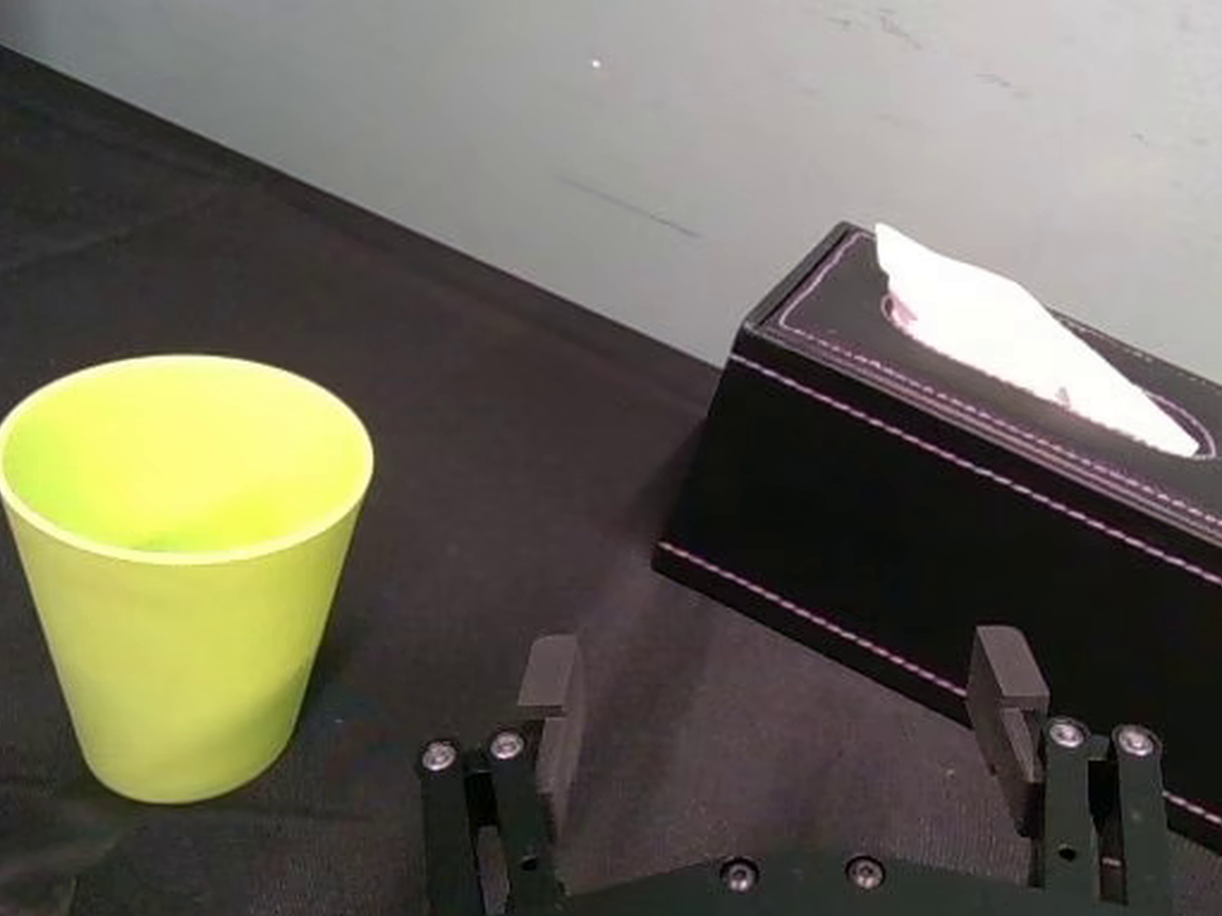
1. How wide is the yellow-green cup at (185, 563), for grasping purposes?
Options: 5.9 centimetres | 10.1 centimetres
5.9 centimetres
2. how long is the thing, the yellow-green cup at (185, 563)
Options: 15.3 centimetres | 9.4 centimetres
9.4 centimetres
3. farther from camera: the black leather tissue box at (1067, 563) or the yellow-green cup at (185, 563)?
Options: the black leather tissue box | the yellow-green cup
the black leather tissue box
